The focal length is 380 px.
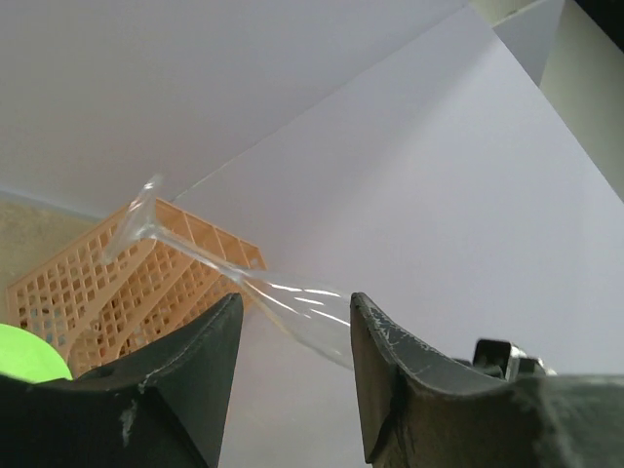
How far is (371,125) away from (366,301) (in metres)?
0.73

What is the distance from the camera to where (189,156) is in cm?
81.8

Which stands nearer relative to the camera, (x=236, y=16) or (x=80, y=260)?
(x=80, y=260)

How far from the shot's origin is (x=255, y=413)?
0.77 m

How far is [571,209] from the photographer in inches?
27.11

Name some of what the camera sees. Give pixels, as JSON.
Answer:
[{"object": "glass", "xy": [253, 285]}, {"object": "orange mesh organiser", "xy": [117, 292]}]

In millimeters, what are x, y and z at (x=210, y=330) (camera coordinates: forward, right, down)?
(102, -29, 25)

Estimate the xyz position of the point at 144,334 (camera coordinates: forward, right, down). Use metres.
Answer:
(0.647, -0.296, 0.167)

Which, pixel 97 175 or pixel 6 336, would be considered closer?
pixel 6 336

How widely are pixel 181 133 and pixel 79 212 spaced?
0.28 meters

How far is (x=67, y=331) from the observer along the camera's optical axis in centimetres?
49.6

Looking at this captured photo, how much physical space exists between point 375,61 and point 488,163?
0.33 meters

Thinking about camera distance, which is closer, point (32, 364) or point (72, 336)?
point (32, 364)

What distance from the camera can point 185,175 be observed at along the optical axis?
2.856 ft

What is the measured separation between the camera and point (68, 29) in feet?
1.60

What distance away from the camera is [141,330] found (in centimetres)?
65.1

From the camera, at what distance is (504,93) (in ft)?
2.41
